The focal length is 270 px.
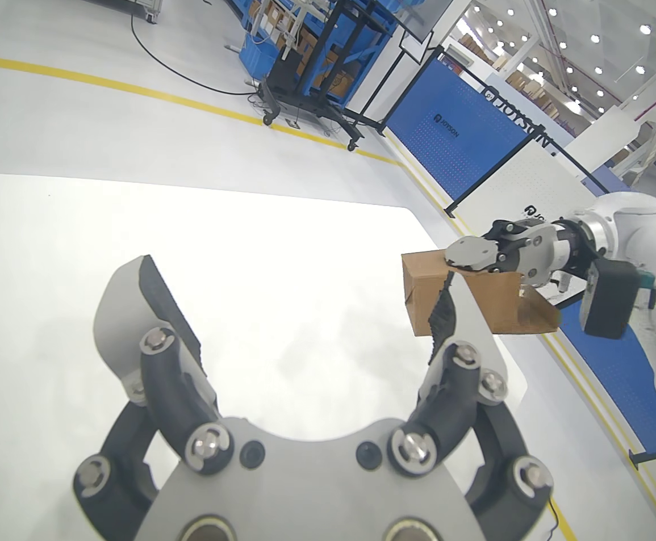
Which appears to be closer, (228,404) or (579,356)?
(228,404)

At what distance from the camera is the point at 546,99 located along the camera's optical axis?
12.933 feet

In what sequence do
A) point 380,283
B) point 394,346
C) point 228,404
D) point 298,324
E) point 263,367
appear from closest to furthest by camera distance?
point 228,404 < point 263,367 < point 298,324 < point 394,346 < point 380,283

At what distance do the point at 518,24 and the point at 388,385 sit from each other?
652.1 centimetres

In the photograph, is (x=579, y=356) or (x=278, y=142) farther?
(x=579, y=356)

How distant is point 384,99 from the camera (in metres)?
3.42

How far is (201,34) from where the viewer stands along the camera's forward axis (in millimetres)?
2491

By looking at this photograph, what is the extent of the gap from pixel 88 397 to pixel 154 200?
25.3 cm

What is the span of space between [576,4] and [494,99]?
2.49 m

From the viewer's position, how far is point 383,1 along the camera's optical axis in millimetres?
1843

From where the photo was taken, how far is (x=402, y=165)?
3.38 metres

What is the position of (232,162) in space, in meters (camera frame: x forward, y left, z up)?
(1.546, 0.558, 0.635)

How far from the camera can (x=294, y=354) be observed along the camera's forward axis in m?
0.36

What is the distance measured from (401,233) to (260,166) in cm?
125.0

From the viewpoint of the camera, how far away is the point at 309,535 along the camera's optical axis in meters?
0.05

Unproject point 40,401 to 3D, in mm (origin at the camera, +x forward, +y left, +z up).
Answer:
(195, 233, -107)

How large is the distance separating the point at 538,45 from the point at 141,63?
20.226 ft

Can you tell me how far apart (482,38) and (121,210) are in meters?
6.32

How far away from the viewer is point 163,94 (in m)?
1.56

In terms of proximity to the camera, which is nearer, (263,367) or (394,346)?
(263,367)

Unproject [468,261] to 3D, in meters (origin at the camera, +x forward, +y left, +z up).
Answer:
(0.298, -0.151, 0.009)

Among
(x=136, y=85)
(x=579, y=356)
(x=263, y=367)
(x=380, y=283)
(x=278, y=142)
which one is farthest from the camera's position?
(x=579, y=356)

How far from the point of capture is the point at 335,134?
9.012 ft
